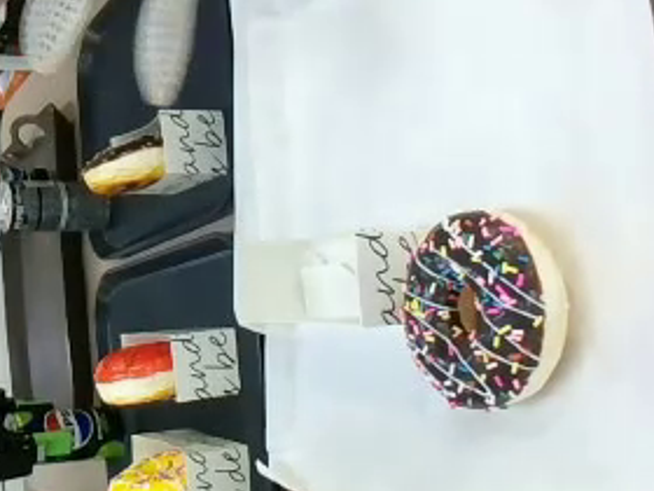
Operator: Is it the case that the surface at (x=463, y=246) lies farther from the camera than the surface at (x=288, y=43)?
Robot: no
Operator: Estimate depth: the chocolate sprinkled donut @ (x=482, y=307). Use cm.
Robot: 39.0
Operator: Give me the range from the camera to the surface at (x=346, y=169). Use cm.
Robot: 48.8
